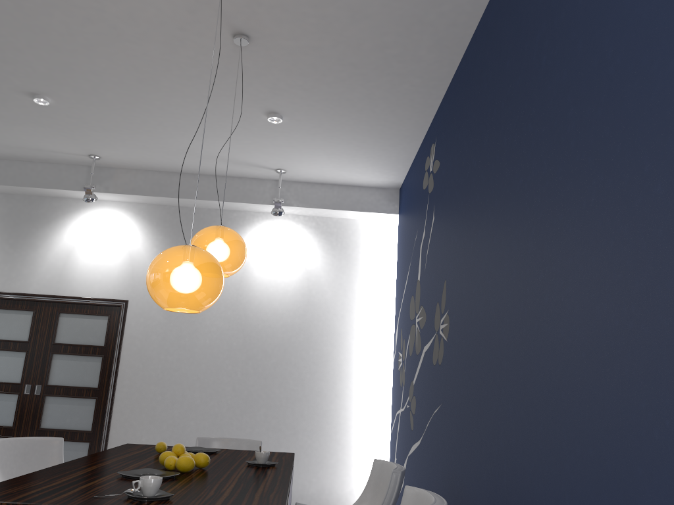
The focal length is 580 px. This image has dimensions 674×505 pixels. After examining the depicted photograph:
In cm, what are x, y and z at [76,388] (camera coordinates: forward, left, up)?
(631, 281, -148)

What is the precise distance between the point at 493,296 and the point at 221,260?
1.57 meters

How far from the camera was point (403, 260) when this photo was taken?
6007 mm

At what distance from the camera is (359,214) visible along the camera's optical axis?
6723 millimetres

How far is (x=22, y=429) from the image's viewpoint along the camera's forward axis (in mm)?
6189

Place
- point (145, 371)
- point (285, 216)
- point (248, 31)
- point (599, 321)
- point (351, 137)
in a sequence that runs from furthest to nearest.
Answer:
point (285, 216) → point (145, 371) → point (351, 137) → point (248, 31) → point (599, 321)

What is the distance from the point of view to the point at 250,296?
6624 millimetres

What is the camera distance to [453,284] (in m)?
3.82

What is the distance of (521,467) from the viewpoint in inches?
95.8

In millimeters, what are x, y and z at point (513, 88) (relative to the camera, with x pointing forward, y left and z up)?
(2893, -873, 814)

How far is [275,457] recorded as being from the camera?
3.64 metres

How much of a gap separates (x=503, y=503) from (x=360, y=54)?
2.96 metres

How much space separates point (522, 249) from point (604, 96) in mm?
834

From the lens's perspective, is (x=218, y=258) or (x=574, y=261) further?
(x=218, y=258)

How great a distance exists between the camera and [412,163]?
19.4 ft

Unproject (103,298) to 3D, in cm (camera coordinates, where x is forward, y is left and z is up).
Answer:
(652, 261, -52)

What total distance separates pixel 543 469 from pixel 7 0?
4056mm

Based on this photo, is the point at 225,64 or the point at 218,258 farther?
the point at 225,64

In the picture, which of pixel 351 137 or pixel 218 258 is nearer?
pixel 218 258

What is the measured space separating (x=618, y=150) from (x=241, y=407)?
5.30 meters

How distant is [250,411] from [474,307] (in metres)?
3.76

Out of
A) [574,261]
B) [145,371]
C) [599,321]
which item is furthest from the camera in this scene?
[145,371]

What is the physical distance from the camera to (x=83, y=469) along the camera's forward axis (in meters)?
2.72
